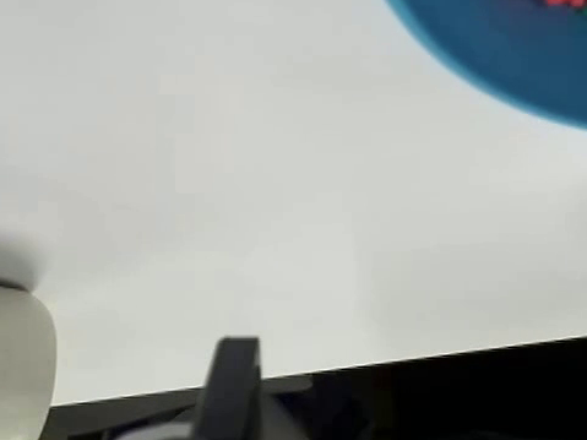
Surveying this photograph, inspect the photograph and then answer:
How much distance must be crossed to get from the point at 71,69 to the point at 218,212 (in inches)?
3.90

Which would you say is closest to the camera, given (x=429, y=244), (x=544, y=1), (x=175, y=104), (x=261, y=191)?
(x=544, y=1)

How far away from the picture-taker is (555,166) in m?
0.326

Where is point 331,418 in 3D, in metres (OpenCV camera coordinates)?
(0.059, 0.307, 1.377)

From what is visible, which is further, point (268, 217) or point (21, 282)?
point (21, 282)

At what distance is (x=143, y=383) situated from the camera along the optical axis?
0.532 m

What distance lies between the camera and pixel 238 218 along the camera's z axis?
35.0cm

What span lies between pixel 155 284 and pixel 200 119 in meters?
0.135

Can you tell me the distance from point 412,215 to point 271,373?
202 millimetres

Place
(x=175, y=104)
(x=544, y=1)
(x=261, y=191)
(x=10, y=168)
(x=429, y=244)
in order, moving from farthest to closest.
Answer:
(x=429, y=244) → (x=261, y=191) → (x=10, y=168) → (x=175, y=104) → (x=544, y=1)

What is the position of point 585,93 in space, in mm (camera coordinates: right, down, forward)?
(57, -25, 175)

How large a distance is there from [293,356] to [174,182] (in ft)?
0.665

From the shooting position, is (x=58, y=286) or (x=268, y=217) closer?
(x=268, y=217)

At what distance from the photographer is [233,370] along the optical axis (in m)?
0.142

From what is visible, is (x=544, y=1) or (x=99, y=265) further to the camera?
(x=99, y=265)

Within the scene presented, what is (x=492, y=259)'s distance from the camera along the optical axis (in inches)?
15.59

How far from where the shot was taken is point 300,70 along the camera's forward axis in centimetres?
26.7

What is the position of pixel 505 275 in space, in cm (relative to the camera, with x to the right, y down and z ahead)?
(9.9, 2.6, 41.3)

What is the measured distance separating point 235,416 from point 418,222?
241 mm

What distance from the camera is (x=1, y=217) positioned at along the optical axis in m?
0.341

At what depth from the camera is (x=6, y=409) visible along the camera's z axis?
0.380 meters

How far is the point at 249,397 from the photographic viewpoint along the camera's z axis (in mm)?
133

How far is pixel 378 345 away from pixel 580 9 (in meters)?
0.337
